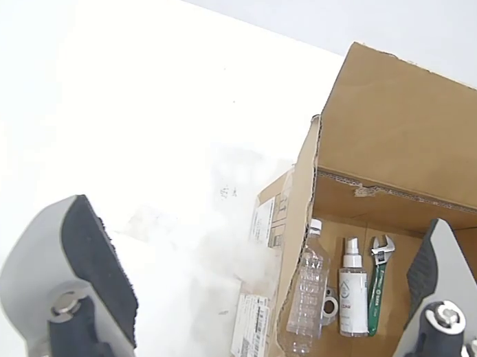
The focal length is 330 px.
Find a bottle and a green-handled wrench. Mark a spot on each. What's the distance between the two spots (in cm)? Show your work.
Bottle: at (350, 279), depth ≈ 46.6 cm
Green-handled wrench: at (381, 254), depth ≈ 51.4 cm
Offset in the image plane ≈ 6.7 cm
Depth offset = 51.4 − 46.6 = 4.8 cm
Distance = √(offset in the image plane² + depth offset²) = √(6.7² + 4.8²) = 8.2 cm
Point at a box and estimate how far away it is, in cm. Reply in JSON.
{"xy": [403, 148], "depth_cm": 33.2}
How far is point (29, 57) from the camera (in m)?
0.420
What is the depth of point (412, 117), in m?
0.310
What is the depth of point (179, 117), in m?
0.468
